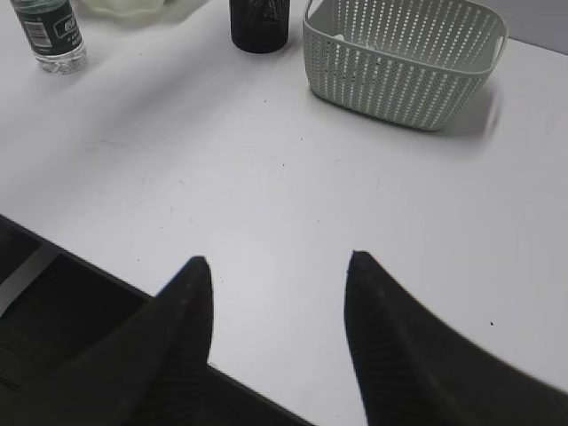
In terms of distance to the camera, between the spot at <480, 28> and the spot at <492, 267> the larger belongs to the spot at <480, 28>.
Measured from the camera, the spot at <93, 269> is three hundred seventy-eight millimetres away.
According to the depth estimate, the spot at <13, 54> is five hundred forty-seven millimetres from the camera.
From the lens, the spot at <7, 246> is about one thousand one hundred fifty-two millimetres away.
